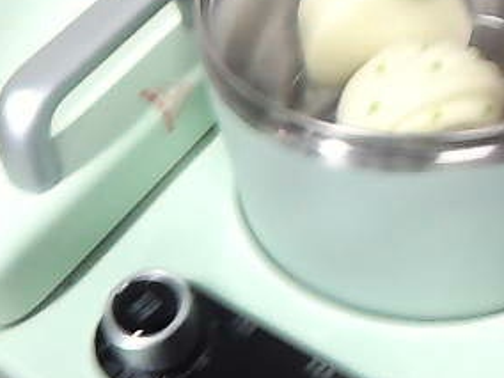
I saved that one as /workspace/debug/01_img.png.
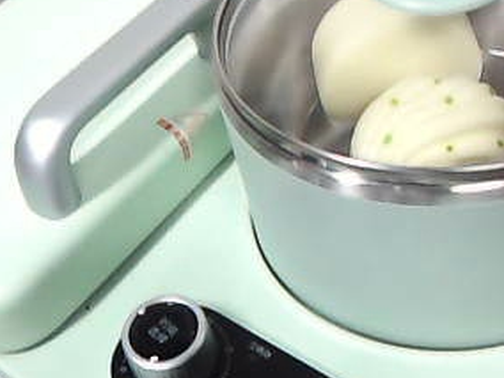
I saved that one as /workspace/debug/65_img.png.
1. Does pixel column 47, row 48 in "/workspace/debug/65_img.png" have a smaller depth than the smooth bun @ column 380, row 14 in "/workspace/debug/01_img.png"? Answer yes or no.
No.
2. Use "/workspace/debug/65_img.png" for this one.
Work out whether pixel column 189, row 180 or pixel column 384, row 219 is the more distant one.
Pixel column 189, row 180.
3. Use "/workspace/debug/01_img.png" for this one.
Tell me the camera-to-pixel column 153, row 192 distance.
35.0 cm.
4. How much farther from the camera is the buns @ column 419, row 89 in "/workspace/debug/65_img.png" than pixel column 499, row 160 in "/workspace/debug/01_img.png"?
6.4 cm.
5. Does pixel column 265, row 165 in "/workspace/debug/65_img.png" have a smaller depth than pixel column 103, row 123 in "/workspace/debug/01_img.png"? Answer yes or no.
Yes.
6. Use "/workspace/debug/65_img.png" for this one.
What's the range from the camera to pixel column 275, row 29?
32.2 cm.
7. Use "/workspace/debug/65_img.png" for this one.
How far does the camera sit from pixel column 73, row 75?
31.8 cm.
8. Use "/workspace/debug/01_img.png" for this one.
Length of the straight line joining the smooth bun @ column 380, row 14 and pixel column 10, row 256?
16.6 cm.
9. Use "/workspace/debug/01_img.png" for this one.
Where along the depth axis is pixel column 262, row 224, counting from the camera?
30.3 cm.
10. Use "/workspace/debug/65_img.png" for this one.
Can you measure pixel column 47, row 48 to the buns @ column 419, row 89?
20.1 cm.
